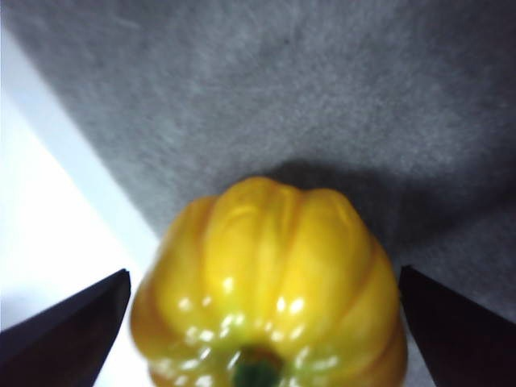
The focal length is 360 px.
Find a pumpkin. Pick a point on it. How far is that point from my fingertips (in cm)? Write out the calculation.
Where the fingertips would meet: pixel (267, 279), depth ≈ 12.3 cm
Pumpkin: pixel (270, 282), depth ≈ 8.6 cm
Forward = object depth - fingertip depth = 8.6 - 12.3 = -3.7 cm
Right of the fingertips ≈ 0.0 cm
Down from the fingertips ≈ -0.8 cm
Distance = √(forward² + right² + down²) = √((-3.7)² + 0.0² + (-0.8)²) = 3.8 cm
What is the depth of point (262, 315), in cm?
8.5
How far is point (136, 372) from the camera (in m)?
0.181
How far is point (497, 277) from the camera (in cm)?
12.6
